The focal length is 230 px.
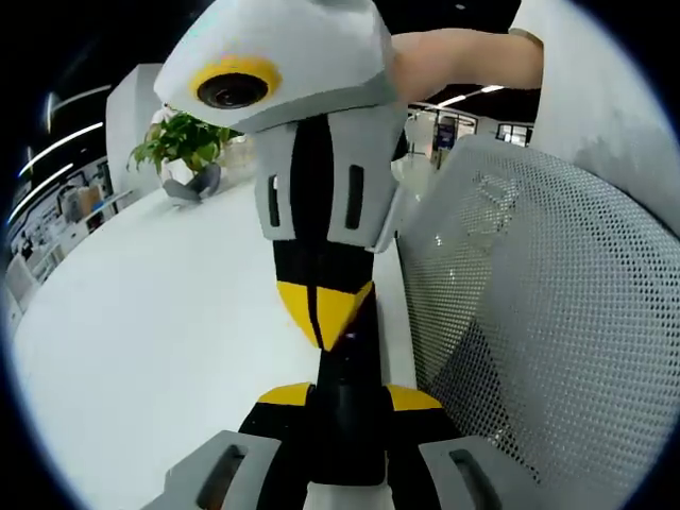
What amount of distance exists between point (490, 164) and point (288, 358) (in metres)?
0.247

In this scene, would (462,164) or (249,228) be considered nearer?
(462,164)

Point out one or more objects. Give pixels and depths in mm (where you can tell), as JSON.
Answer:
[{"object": "black remote", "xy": [346, 364], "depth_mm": 115}, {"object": "potted plant", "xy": [186, 138], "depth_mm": 386}, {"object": "large white oval table", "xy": [138, 319]}]

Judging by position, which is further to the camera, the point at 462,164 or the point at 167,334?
the point at 462,164

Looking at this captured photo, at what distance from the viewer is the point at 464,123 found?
386.5cm

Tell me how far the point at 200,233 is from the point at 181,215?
17.8 cm

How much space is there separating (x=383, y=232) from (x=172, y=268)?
0.284m

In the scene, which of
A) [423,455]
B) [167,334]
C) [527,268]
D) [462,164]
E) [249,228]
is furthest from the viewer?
[249,228]

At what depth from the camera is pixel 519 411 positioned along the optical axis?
89mm

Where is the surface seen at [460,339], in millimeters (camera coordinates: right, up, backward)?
(86, -51, -155)

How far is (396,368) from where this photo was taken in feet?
0.456

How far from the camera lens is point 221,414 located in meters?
0.105

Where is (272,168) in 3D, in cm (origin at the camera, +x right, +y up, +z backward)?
(-4.0, 5.4, -10.2)

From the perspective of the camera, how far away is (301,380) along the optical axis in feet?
0.434

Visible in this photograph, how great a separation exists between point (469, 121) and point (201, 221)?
18.898 feet

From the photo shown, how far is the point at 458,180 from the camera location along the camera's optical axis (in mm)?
208

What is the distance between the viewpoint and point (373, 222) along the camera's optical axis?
97 mm

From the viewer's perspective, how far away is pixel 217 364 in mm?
134
